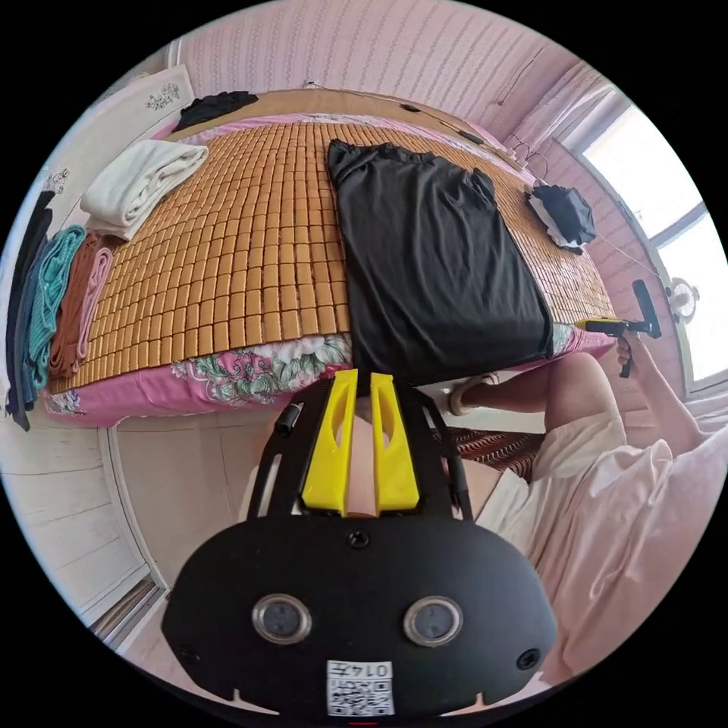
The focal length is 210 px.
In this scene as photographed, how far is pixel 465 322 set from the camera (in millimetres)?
328

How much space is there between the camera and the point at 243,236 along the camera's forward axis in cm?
27.5

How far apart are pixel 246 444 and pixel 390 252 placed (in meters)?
0.752

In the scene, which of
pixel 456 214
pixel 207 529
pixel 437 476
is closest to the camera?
pixel 437 476

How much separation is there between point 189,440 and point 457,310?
945 millimetres

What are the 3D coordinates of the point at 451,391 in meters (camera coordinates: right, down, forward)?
(0.372, 0.085, 0.879)

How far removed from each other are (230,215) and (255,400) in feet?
1.094

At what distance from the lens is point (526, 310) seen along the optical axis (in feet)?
1.211

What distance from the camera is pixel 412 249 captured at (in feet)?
1.078

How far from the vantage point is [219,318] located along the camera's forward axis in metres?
0.246

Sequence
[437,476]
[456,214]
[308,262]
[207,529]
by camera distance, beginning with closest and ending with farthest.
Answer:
[437,476], [308,262], [456,214], [207,529]

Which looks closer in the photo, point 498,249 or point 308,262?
point 308,262

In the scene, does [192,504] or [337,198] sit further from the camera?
[192,504]

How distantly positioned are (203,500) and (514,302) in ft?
3.777

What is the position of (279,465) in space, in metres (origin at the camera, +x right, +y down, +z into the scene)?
(-0.031, 0.033, 0.069)

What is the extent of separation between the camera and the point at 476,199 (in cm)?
40.3

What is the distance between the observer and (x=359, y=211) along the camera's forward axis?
0.322 meters

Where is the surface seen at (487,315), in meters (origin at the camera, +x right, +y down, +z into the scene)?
(0.221, -0.101, 0.342)

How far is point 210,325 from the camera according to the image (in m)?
0.244

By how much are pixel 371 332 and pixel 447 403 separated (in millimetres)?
698

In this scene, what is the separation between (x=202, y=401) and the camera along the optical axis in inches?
10.62

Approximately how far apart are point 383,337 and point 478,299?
0.667 ft

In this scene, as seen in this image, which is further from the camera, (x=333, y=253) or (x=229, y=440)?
(x=229, y=440)
